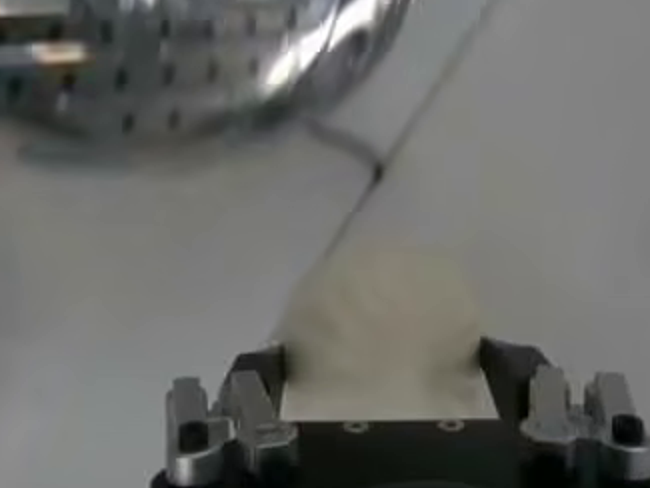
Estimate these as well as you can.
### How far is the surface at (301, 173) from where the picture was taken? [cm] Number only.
55.1

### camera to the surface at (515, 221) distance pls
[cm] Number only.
67.1

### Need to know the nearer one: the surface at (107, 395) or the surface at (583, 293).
surface at (107, 395)

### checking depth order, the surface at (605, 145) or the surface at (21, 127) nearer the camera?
surface at (21, 127)

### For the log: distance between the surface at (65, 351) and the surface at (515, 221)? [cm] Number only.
43.7

